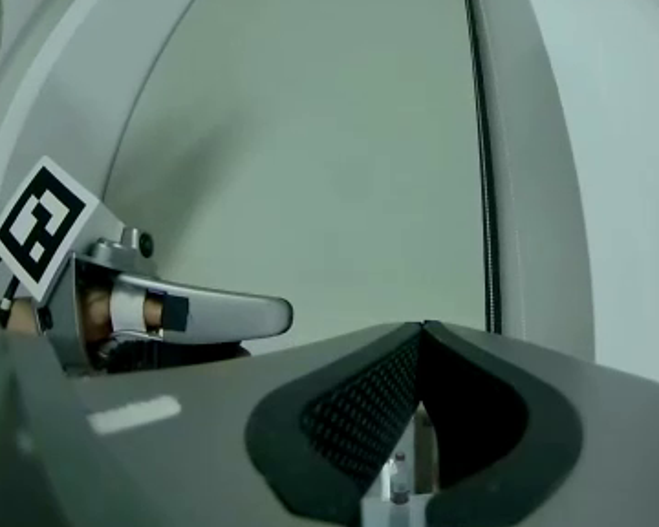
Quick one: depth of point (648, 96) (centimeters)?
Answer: 19.6 cm
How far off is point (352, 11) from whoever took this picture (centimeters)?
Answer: 48.4 cm
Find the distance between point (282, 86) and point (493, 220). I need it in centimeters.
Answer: 48.4 cm
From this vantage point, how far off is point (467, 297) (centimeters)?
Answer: 43.2 cm
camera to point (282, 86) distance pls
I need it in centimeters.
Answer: 48.7 cm
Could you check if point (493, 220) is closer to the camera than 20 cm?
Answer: Nope
